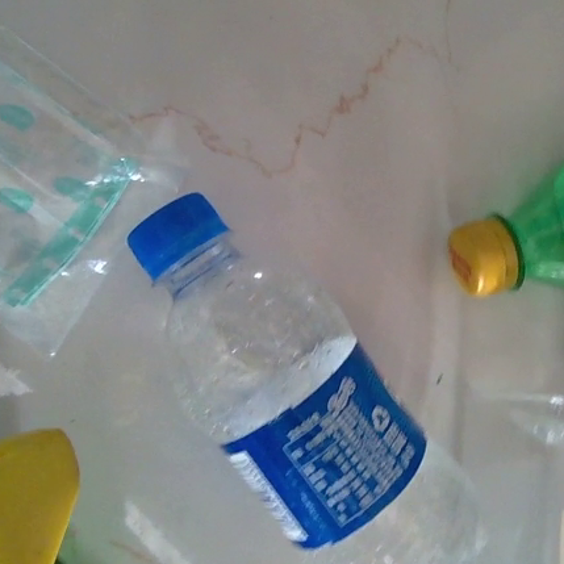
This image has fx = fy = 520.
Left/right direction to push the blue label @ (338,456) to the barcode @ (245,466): left.
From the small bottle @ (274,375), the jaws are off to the right as seen in the photo.
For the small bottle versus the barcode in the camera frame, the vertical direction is up.
